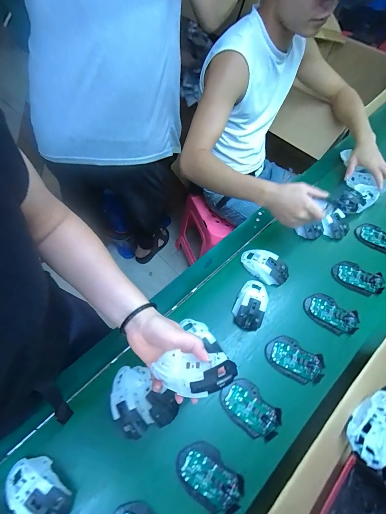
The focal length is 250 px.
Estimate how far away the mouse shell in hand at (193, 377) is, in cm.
33.5
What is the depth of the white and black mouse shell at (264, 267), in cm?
61.7
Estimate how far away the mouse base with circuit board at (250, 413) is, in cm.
48.5
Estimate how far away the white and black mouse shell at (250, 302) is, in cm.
57.3
